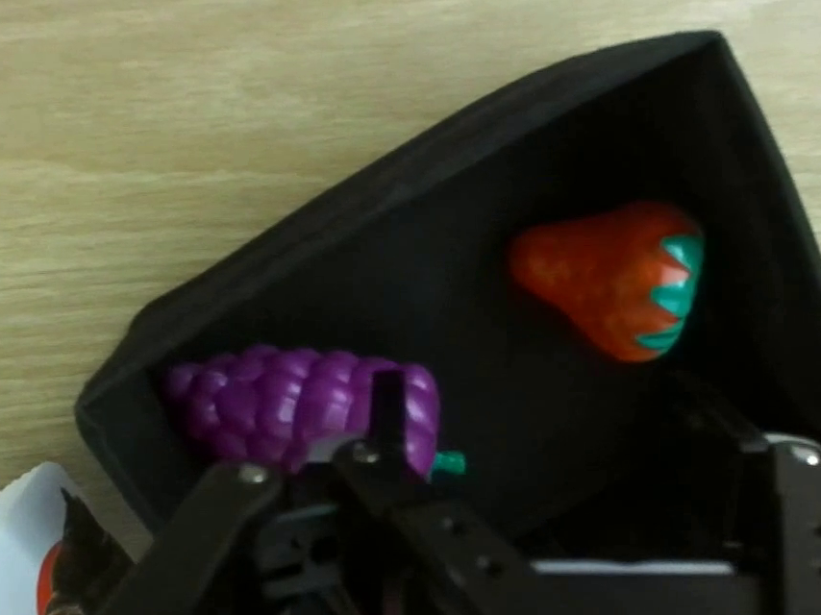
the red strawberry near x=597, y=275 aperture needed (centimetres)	4.2
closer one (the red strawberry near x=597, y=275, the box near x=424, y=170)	box
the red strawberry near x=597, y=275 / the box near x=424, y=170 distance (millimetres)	60
